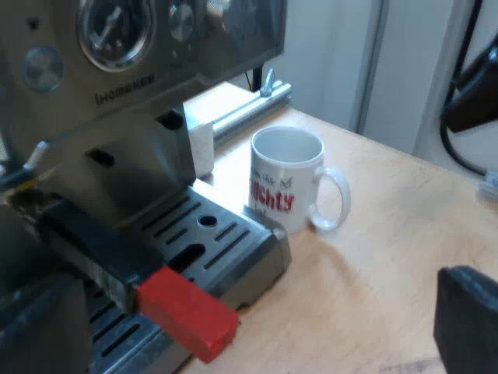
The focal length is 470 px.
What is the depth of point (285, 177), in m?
0.48
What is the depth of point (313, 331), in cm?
43.8
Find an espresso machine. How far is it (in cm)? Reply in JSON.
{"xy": [117, 85], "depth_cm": 24.1}
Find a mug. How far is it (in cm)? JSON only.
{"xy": [285, 178], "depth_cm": 48.6}
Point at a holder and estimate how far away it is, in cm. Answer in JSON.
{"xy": [101, 257], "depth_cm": 22.4}
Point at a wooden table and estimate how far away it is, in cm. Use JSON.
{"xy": [389, 273], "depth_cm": 50.1}
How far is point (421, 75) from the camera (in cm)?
132.5
